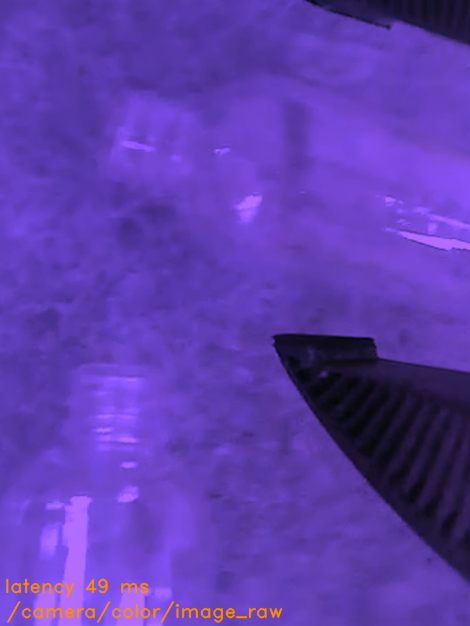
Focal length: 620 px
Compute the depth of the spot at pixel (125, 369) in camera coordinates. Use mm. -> The spot at pixel (125, 369) sits about 148mm away.
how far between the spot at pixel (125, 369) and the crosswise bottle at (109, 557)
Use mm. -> Around 43mm.
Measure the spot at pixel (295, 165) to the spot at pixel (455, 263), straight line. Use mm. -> Best guess: 61mm.
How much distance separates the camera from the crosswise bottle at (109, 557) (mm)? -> Depth: 148mm.
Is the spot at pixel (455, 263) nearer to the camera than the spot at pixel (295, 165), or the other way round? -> The spot at pixel (295, 165).
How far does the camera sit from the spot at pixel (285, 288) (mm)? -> Roughly 166mm from the viewpoint.
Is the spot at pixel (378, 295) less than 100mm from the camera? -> no
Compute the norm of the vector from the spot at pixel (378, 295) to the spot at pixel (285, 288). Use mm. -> I'd say 30mm.
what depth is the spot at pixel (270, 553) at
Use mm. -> About 167mm from the camera.
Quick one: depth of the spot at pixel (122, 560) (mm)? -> I'd estimate 150mm.
